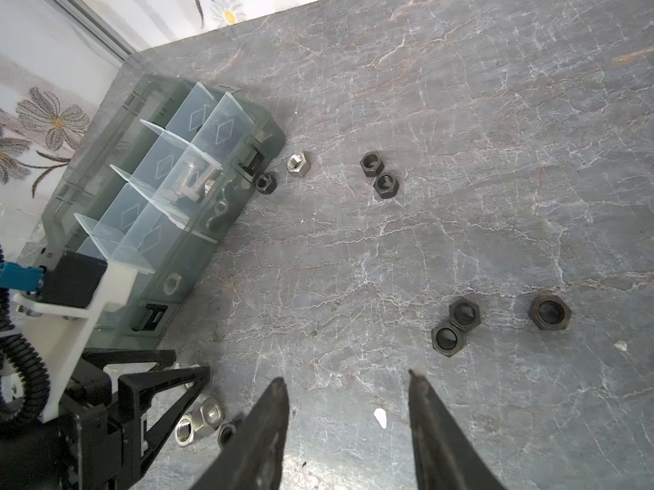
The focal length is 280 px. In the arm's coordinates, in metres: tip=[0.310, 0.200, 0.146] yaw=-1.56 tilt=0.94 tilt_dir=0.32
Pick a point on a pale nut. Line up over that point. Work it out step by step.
Pale nut: at (211, 411)
Spot straight below the gripper: (412, 377)
Offset right in the image ~ -0.182 m
Offset up in the image ~ -0.027 m
Image right, in the arm's axes = (cos(yaw), sin(yaw)) = (cos(-1.56), sin(-1.56)) = (0.011, -1.000)
Image up, in the arm's axes = (-sin(yaw), cos(yaw)) = (1.000, 0.011)
Move = offset right * image right + offset up * image up = -0.182 * (0.011, -1.000) + (-0.027) * (1.000, 0.011) = (-0.029, 0.182) m
Goal = tip + move = (0.310, 0.200) + (-0.029, 0.182) = (0.281, 0.382) m
Length of the move = sqrt((-0.029)**2 + 0.182**2) = 0.184 m
Lined up already (within 0.02 m)? 0.184 >= 0.02, so no
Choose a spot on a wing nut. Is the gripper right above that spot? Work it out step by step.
Wing nut: at (220, 207)
Spot straight below the gripper: (412, 377)
Offset right in the image ~ -0.184 m
Offset up in the image ~ 0.157 m
Image right, in the arm's axes = (cos(yaw), sin(yaw)) = (cos(-1.56), sin(-1.56)) = (0.011, -1.000)
Image up, in the arm's axes = (-sin(yaw), cos(yaw)) = (1.000, 0.011)
Move = offset right * image right + offset up * image up = -0.184 * (0.011, -1.000) + 0.157 * (1.000, 0.011) = (0.155, 0.186) m
Goal = tip + move = (0.310, 0.200) + (0.155, 0.186) = (0.465, 0.386) m
Length of the move = sqrt(0.155**2 + 0.186**2) = 0.242 m
Lined up (within 0.02 m)? 0.242 >= 0.02, so no
